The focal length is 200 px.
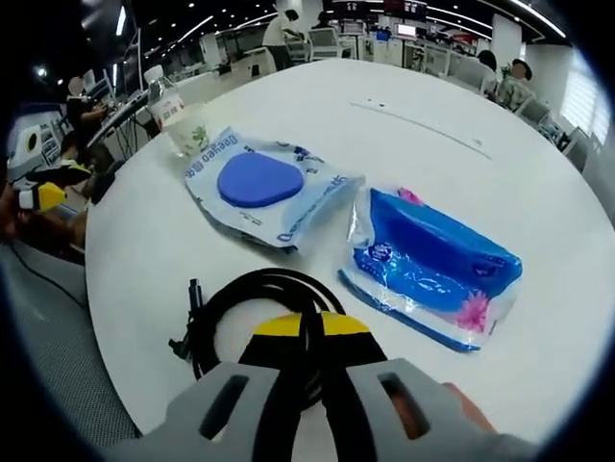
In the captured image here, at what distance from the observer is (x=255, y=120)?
329 mm

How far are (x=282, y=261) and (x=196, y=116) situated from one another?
0.760ft

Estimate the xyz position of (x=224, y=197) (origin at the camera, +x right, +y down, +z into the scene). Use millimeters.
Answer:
(-91, -33, 200)

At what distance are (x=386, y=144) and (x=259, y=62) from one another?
5.04 meters

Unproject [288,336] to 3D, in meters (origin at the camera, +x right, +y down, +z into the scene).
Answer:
(-0.010, 0.049, 0.083)

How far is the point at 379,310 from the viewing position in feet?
0.42

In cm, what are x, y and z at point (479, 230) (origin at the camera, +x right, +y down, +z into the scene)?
(16.9, 0.2, 15.2)

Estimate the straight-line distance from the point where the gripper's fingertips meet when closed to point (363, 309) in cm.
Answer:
2.6

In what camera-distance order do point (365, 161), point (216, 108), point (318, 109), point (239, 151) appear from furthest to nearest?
point (216, 108)
point (318, 109)
point (239, 151)
point (365, 161)

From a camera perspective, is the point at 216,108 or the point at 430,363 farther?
the point at 216,108

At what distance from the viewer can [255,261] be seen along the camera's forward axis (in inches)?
6.36

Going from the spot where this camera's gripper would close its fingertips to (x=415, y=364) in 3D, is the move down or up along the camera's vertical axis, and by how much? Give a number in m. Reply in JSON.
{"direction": "down", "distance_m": 0.036}

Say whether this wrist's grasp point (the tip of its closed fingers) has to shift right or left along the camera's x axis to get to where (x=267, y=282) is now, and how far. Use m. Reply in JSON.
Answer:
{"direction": "left", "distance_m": 0.043}

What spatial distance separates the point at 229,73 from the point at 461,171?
5.79m

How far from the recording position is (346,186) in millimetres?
172

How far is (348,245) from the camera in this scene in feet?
0.51

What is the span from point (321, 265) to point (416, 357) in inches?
3.96

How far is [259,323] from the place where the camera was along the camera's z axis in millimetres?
131

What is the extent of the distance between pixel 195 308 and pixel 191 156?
231 mm

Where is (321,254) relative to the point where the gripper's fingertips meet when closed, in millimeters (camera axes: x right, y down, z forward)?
(-3, -35, 32)

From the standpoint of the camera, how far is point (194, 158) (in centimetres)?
25.9

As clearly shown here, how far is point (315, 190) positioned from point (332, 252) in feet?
0.21

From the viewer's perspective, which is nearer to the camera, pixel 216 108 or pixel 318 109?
pixel 318 109

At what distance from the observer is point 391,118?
11.35 inches

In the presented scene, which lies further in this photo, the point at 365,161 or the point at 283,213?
the point at 365,161

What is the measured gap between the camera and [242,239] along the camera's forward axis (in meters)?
0.18

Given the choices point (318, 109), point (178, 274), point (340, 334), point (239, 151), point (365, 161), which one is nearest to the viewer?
point (340, 334)
